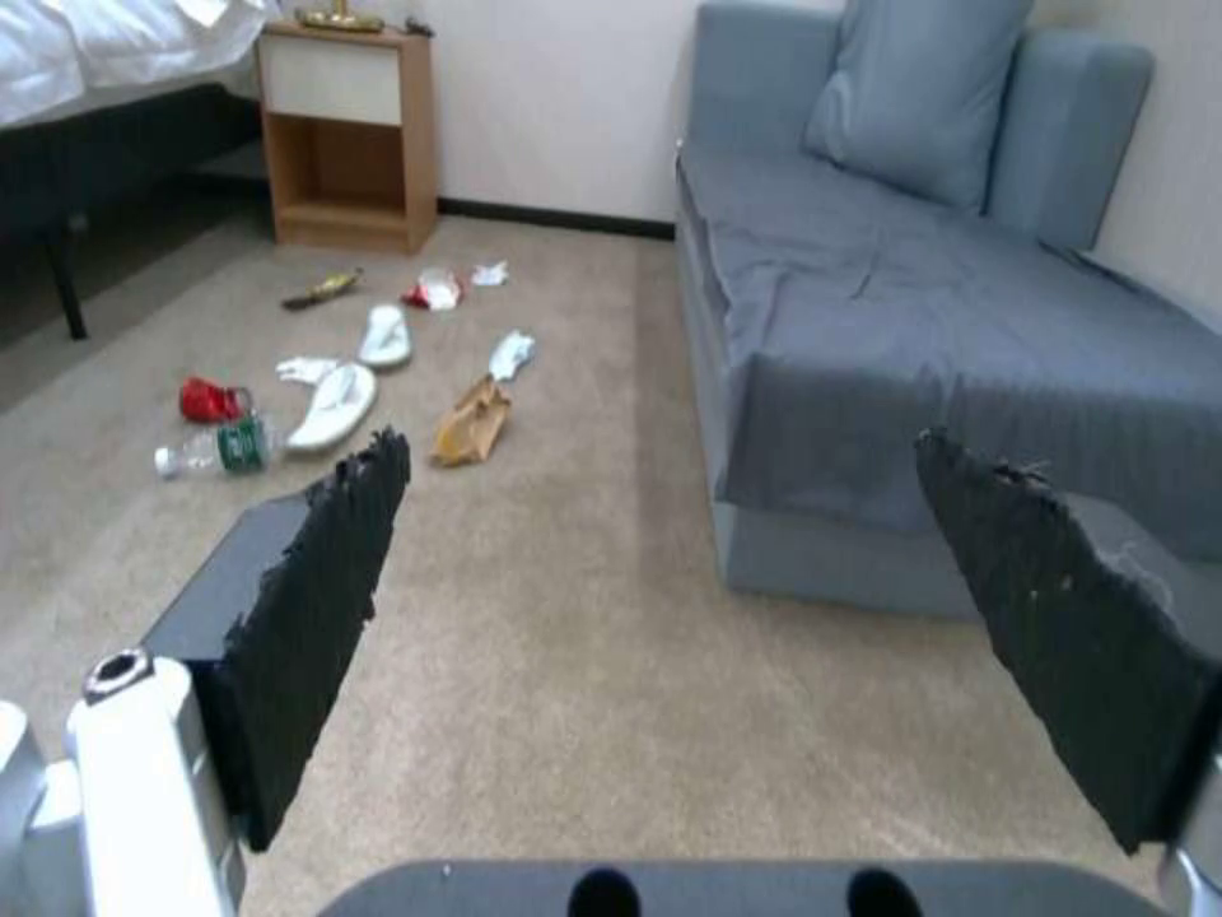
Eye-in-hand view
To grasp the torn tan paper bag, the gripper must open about 9.3 centimeters.
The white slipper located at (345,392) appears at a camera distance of 115.3 centimeters.
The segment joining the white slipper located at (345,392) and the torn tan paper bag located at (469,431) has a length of 27.2 centimeters.
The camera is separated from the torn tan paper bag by 106.9 centimeters.
